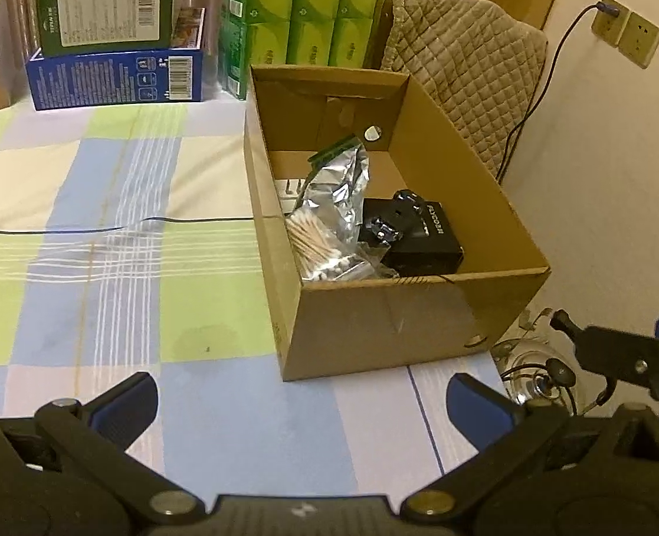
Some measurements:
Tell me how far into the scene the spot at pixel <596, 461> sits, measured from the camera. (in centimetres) about 6.4 cm
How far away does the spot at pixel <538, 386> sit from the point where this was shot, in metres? about 0.590 m
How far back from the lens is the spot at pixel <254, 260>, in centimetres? about 45.8 cm
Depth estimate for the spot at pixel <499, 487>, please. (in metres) about 0.065 m
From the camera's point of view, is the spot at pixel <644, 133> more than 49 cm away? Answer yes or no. yes
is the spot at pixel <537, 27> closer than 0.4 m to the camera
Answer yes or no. no
